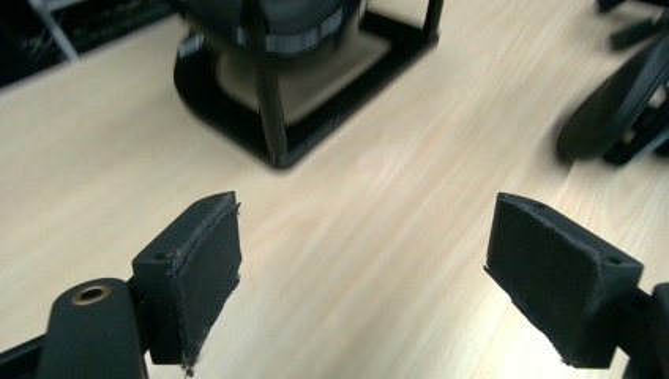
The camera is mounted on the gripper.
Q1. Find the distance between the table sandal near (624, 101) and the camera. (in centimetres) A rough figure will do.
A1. 23 cm.

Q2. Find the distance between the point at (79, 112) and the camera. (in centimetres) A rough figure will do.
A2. 34 cm.

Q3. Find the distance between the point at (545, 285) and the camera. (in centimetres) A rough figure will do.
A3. 8 cm.

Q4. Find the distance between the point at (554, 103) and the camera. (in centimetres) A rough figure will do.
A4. 34 cm.

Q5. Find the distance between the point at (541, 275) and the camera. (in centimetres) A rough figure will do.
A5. 8 cm.

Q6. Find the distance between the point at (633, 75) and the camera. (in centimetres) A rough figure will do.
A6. 24 cm.

